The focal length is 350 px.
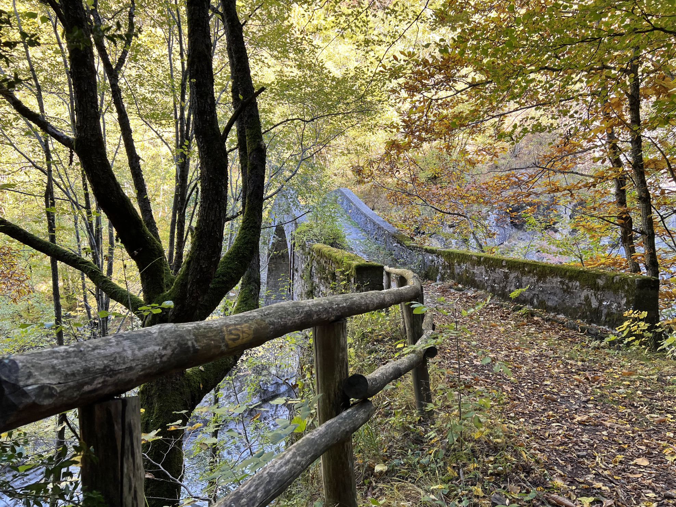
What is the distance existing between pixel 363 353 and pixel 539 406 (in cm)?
185

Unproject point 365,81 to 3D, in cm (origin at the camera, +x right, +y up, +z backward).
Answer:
(63, 395, -798)

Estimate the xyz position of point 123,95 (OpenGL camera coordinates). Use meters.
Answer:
(-4.00, 2.95, -6.51)

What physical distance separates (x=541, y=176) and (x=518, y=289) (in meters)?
2.14

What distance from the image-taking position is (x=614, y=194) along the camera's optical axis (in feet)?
20.4

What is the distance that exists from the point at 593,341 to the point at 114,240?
33.7 feet

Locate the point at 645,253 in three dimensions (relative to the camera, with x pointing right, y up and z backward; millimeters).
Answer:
(4617, 3, -5234)

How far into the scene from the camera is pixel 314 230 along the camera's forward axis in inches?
403

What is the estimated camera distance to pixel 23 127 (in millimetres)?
6836

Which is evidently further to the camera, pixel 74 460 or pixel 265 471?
pixel 265 471

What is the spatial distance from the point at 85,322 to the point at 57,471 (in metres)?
7.48

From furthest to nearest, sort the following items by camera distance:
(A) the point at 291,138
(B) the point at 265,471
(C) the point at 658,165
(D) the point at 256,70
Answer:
(A) the point at 291,138 → (D) the point at 256,70 → (C) the point at 658,165 → (B) the point at 265,471

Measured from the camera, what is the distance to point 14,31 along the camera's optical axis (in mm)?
5328

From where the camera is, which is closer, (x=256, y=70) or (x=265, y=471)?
(x=265, y=471)

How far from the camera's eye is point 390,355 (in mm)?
4082

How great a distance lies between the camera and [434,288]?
8.12 m

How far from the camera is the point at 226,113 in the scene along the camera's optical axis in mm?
8273

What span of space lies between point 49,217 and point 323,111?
18.7 feet

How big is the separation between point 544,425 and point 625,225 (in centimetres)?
420

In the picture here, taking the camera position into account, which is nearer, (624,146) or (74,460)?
(74,460)

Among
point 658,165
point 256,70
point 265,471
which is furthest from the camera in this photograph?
point 256,70

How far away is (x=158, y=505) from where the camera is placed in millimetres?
3041

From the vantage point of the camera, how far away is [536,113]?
13562 millimetres
